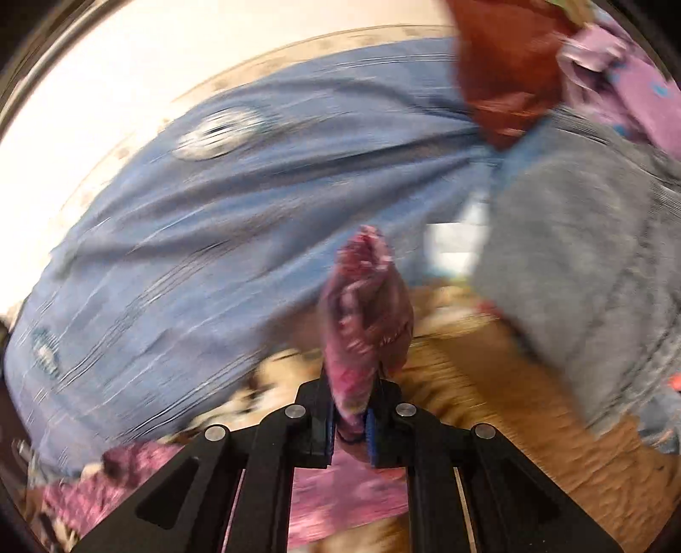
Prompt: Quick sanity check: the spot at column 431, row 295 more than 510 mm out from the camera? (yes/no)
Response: no

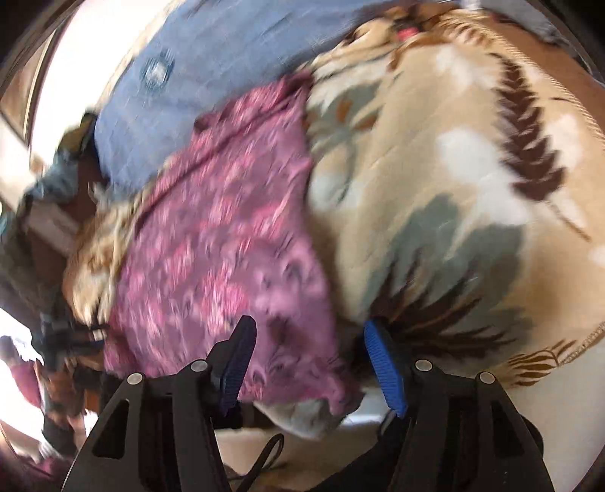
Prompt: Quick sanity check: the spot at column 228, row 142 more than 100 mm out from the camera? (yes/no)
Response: yes

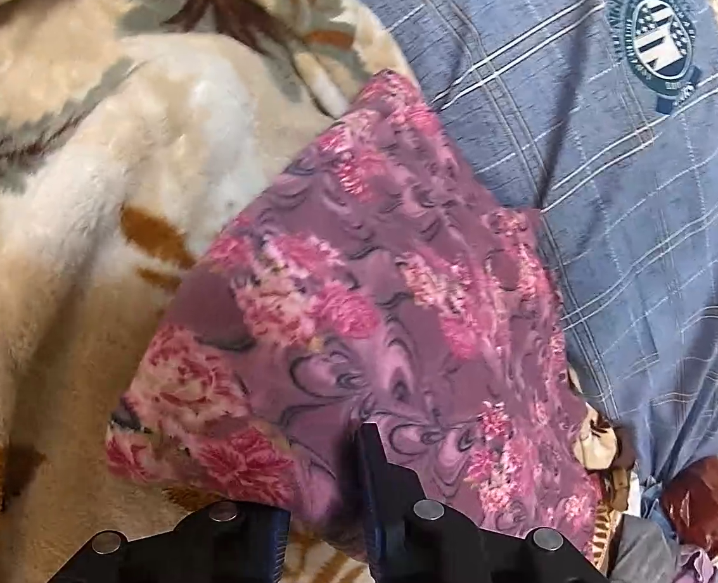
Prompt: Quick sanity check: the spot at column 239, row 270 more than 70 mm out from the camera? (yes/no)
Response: yes

